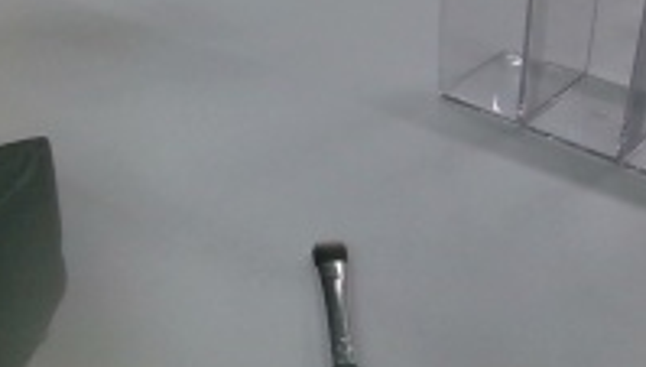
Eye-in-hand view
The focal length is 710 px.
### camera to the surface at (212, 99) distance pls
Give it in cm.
31.4 cm

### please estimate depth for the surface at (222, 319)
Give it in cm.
20.7 cm

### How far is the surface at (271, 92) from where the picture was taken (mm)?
317 mm

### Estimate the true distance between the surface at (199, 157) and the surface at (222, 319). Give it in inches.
3.4 in

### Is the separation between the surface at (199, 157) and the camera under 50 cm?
yes

